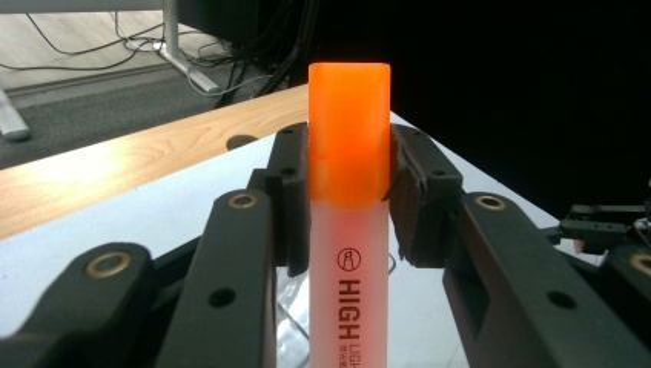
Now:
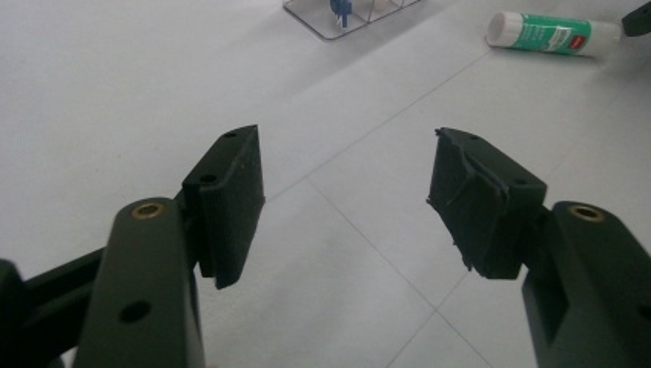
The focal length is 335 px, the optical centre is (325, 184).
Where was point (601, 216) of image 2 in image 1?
on the gripper
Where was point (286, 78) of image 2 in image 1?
out of view
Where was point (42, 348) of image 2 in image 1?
on the gripper
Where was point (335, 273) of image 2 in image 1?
out of view
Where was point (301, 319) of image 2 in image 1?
out of view
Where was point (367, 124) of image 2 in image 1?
out of view
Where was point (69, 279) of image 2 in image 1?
on the gripper
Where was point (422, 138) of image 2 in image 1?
out of view
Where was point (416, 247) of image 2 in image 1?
out of view
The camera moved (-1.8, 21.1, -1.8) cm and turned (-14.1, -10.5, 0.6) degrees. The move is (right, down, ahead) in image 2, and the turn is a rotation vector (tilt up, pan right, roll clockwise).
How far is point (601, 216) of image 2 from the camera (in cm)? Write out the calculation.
In image 1: it moves with the camera, so can't triangulate
Depth ~ 7.4 cm
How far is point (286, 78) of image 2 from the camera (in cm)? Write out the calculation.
In image 1: out of view, so can't triangulate
Depth ~ 22.1 cm
